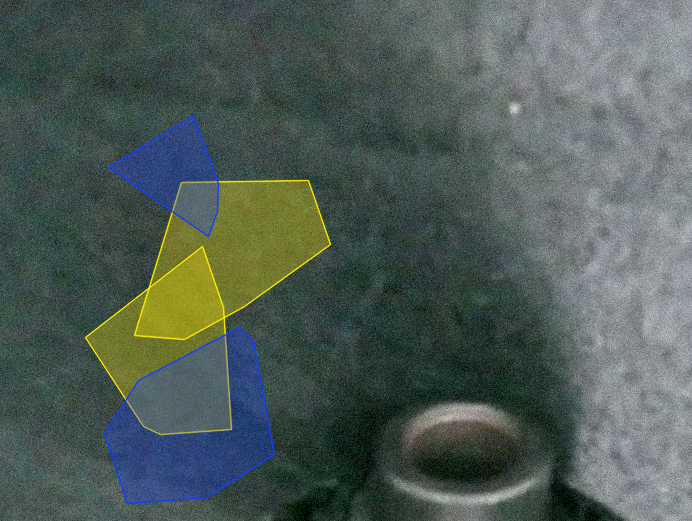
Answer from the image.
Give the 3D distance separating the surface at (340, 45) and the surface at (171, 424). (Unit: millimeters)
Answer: ~60 mm.
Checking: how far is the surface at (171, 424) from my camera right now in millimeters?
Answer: ~150 mm.
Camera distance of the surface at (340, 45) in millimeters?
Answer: ~122 mm.
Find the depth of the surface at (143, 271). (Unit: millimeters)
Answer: ~139 mm.
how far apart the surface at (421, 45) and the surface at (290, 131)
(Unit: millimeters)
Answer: ~19 mm.
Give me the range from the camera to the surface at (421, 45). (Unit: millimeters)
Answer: ~120 mm.
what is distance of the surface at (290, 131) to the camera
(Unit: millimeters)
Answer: ~128 mm.
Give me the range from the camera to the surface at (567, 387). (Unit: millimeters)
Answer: ~138 mm.
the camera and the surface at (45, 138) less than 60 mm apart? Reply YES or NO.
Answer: NO.
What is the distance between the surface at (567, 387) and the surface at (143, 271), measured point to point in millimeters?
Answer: ~57 mm.
